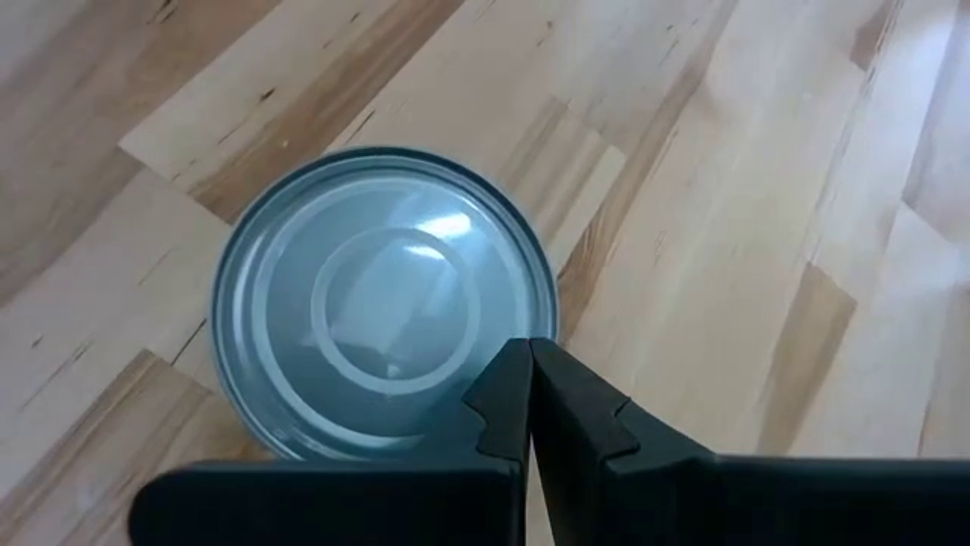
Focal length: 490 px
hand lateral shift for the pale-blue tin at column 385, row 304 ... 3.5 cm to the left
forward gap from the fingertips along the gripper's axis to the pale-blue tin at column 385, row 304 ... 1.2 cm
